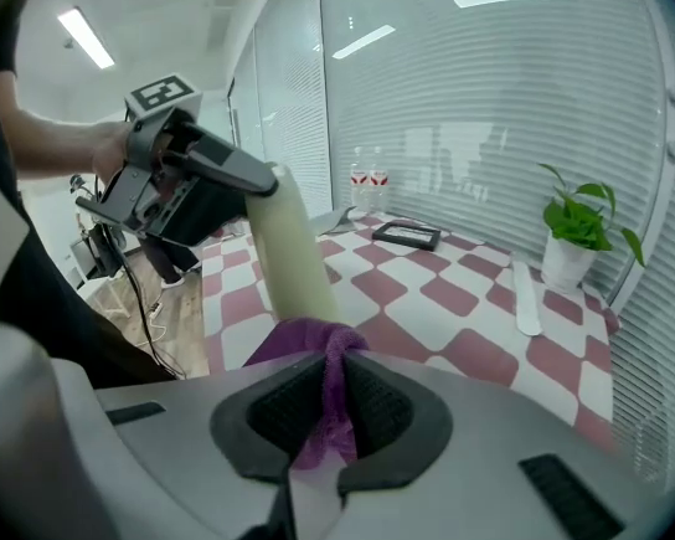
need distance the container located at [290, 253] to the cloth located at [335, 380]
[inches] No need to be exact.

around 4 in

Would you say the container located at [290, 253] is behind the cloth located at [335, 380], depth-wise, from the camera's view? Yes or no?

yes

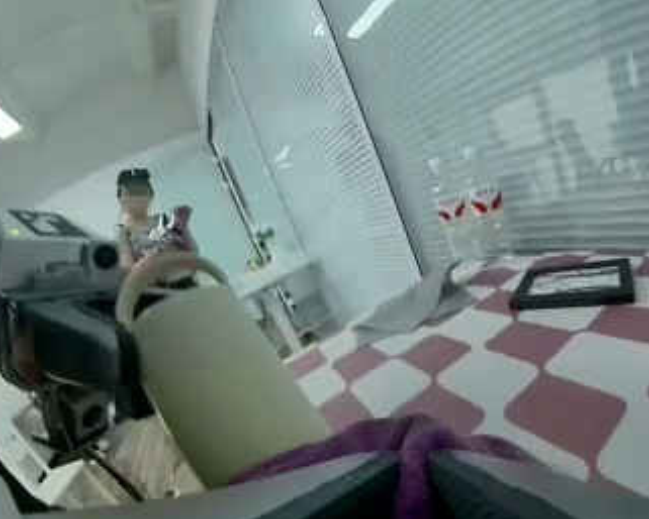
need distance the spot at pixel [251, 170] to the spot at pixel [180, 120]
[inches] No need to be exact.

around 72 in

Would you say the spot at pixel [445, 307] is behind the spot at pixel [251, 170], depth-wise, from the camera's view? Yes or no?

no

